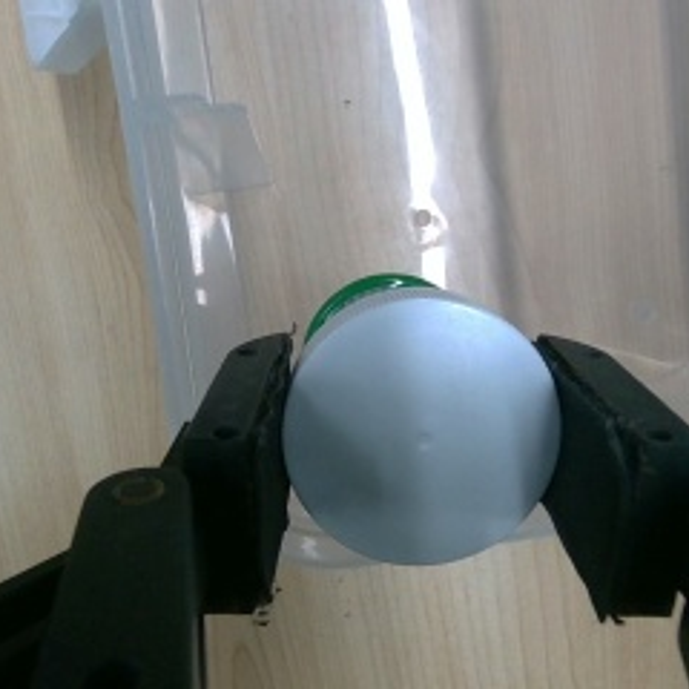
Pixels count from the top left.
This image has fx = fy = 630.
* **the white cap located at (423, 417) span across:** 39 millimetres
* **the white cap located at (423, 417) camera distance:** 84 millimetres
